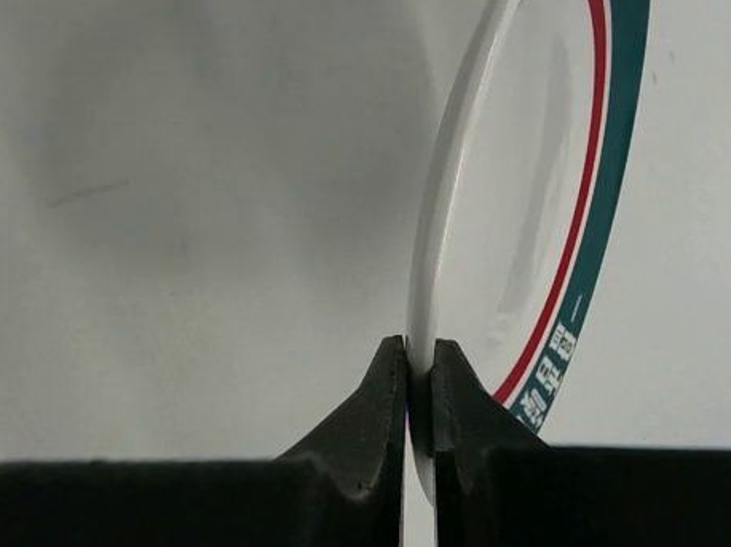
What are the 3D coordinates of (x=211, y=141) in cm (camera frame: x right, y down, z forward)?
(-6.8, -5.9, 28.6)

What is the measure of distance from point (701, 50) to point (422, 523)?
16.67 inches

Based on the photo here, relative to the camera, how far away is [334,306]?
34.2 centimetres

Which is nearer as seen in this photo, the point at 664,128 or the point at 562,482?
the point at 562,482

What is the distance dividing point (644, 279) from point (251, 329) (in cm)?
34.3

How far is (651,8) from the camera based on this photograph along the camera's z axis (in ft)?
1.42

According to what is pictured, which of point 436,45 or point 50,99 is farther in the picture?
point 436,45

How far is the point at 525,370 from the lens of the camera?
23.9cm

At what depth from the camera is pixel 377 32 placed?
12.51 inches

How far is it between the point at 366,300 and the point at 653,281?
29.1 cm

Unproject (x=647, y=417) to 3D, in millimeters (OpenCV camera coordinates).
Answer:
(258, 132, 556)

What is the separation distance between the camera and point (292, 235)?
1.048 feet

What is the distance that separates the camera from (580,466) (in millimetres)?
34

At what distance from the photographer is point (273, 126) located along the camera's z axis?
0.30 meters

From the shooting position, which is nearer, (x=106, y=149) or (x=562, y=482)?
(x=562, y=482)

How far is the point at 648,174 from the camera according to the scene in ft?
1.56

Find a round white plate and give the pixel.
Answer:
(545, 169)

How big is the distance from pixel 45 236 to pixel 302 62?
136 millimetres
